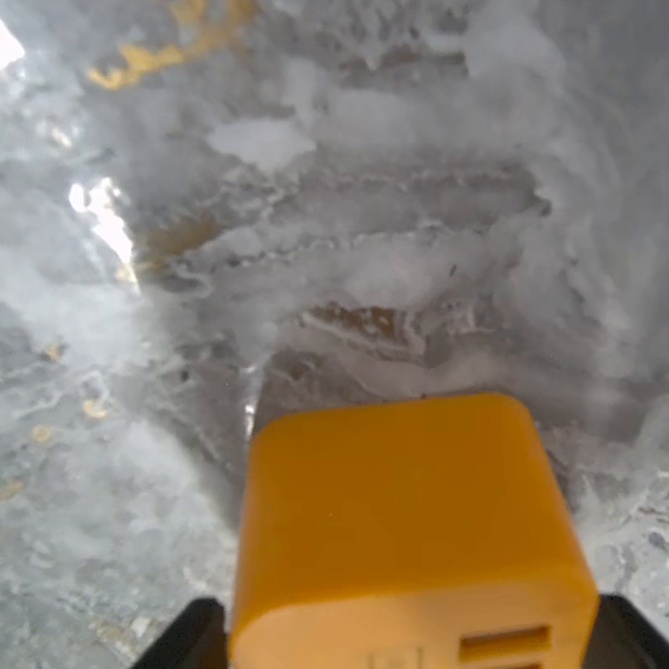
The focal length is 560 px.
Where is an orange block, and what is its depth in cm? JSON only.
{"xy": [414, 584], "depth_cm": 6.7}
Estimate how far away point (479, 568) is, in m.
0.068
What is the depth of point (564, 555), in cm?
7.1
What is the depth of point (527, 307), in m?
0.086
